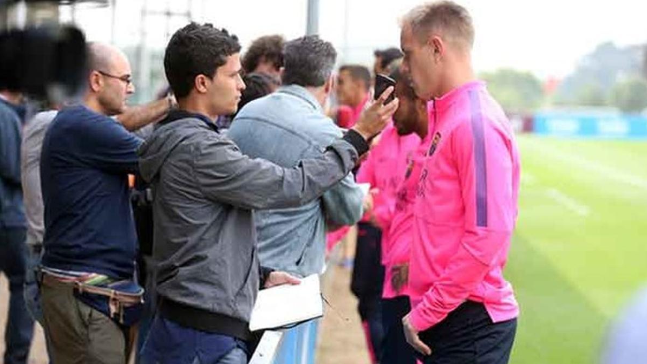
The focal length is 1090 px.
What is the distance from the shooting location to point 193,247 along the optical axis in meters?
3.59

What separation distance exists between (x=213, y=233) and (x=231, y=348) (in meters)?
0.41

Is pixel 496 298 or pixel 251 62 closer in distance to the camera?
pixel 496 298

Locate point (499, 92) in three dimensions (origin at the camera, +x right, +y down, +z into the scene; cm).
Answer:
(1028, -520, 6366)

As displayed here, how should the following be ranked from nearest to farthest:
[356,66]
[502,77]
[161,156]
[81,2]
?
[81,2] < [161,156] < [356,66] < [502,77]

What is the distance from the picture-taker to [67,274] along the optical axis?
4.41 meters

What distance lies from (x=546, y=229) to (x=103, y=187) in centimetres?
1394

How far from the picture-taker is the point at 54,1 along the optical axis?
2.41m

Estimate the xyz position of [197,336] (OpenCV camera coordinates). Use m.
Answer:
(-0.42, 0.51, 3.64)

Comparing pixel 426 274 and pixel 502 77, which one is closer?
pixel 426 274

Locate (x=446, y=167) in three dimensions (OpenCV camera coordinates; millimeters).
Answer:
(404, -49, 3586)

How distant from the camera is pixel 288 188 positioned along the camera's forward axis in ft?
11.7

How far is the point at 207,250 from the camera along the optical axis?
11.8 feet

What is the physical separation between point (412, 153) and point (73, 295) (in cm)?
188

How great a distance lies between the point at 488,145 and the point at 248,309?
0.97 m

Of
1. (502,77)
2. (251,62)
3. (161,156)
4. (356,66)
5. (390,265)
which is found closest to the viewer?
(161,156)

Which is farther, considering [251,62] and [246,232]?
[251,62]

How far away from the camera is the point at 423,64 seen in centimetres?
370

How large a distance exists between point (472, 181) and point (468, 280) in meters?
0.33

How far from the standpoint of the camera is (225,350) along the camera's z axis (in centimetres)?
366

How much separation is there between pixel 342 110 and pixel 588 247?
7146 millimetres

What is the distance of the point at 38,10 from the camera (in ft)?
7.82

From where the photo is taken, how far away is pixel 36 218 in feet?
18.5
